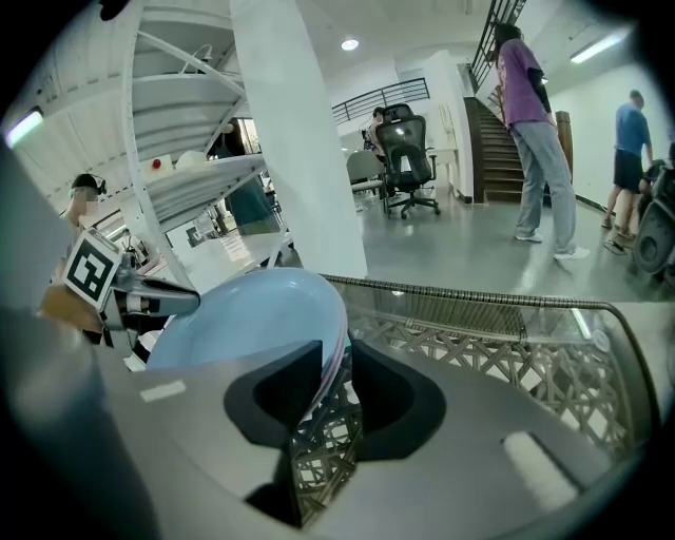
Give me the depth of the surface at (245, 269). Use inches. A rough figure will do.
22 in.
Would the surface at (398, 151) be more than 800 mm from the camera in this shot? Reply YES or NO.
YES
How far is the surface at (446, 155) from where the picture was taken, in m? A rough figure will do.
Estimated at 1.71 m.
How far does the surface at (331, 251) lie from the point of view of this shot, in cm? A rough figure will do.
Close to 66 cm.
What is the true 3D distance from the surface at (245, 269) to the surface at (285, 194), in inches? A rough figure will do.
Looks like 13 in.
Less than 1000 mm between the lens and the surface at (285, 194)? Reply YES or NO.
YES
